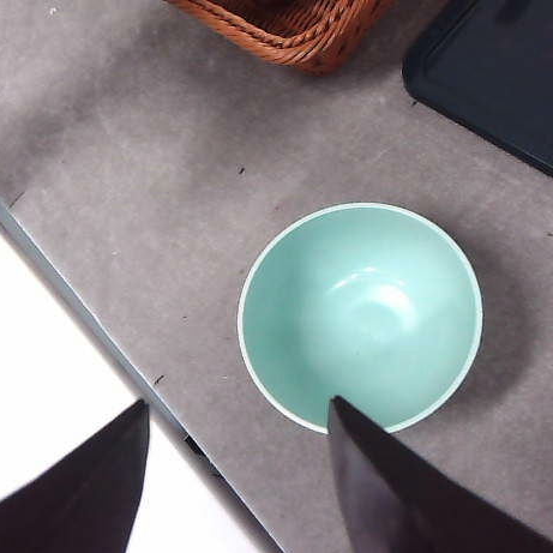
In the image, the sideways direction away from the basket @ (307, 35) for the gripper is left.
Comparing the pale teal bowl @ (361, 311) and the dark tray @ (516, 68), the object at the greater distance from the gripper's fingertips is the dark tray.
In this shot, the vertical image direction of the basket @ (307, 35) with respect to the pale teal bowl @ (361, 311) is up.
